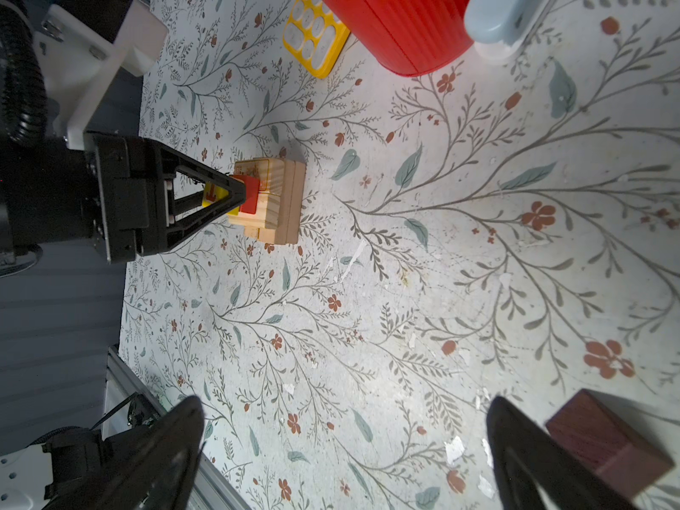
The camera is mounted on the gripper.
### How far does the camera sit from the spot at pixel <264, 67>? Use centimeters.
32.9

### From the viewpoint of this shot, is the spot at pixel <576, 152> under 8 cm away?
no

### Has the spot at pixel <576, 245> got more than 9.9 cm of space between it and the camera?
yes

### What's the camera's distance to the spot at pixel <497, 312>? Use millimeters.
174

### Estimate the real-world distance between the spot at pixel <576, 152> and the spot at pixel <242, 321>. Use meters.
0.333

